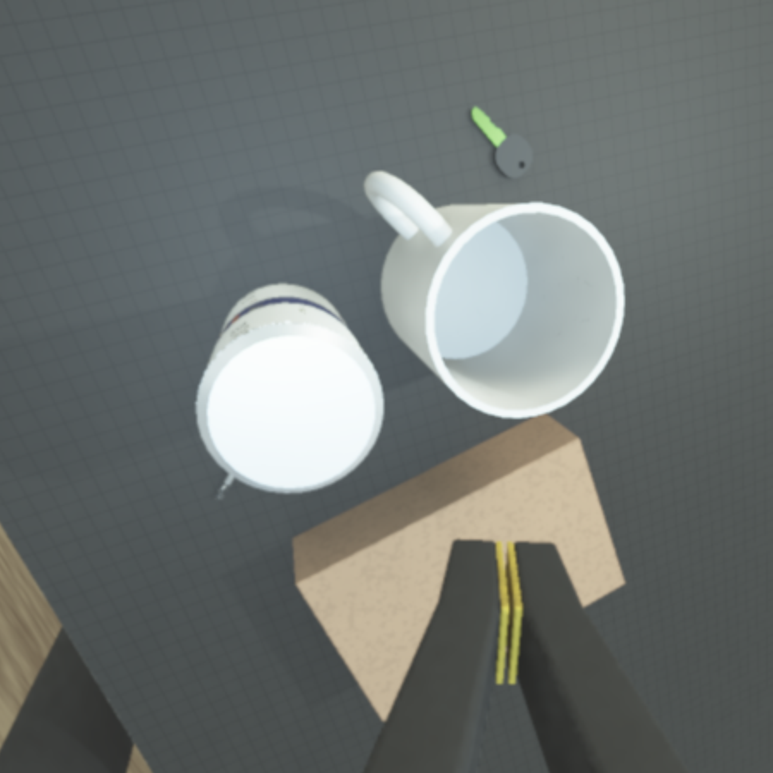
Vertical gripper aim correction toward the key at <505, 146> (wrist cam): up
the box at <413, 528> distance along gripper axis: 18.0 cm
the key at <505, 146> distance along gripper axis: 25.0 cm
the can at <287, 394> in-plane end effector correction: left 7.1 cm; up 0.5 cm
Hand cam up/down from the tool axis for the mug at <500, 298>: up
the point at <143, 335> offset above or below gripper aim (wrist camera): up 0.4 cm
